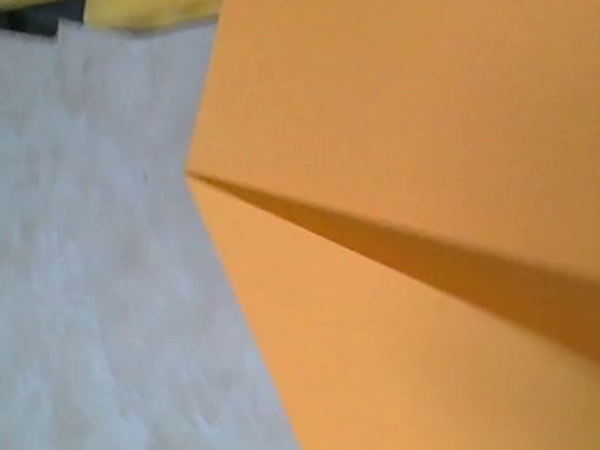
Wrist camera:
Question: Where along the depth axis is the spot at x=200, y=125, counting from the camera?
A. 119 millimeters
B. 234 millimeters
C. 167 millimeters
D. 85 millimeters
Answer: C. 167 millimeters

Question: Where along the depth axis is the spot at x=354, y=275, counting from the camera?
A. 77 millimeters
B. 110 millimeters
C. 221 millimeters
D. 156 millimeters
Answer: D. 156 millimeters

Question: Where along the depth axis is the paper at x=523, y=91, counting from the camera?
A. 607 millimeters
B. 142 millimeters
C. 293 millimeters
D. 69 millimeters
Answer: B. 142 millimeters

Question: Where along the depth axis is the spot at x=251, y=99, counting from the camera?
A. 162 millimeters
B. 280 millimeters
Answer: A. 162 millimeters

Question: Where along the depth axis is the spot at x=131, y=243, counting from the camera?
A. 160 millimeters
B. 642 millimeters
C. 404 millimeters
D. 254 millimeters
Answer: D. 254 millimeters

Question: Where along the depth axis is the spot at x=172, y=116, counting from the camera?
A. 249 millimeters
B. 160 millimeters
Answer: A. 249 millimeters

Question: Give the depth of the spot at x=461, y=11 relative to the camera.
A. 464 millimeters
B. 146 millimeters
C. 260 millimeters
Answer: B. 146 millimeters

